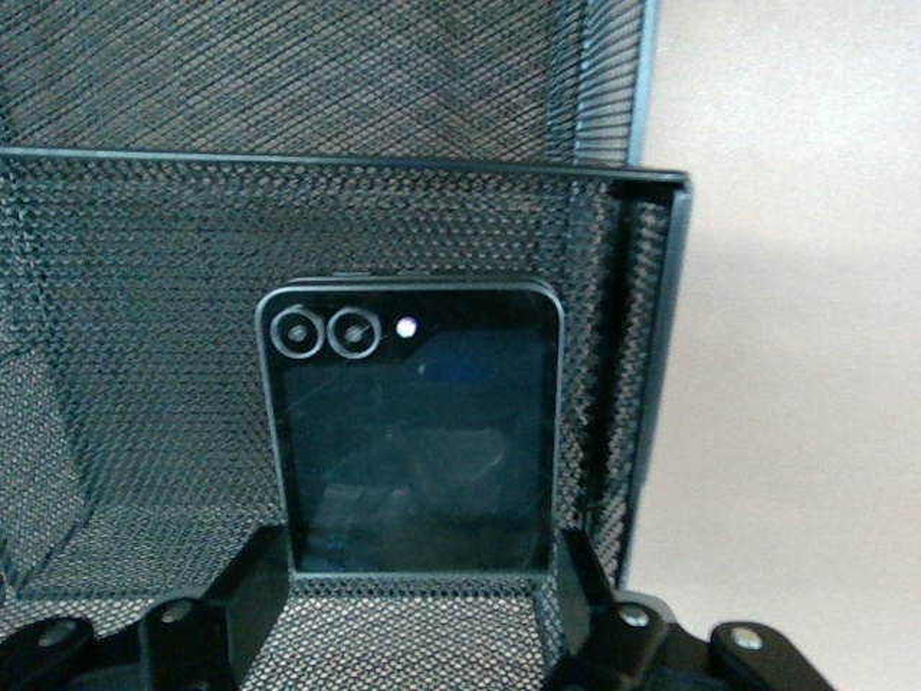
- How long is a straight line from the fingertips to the phone located at <413, 387>?
[a] 0.132 metres
[b] 0.088 metres
[c] 0.058 metres
- c
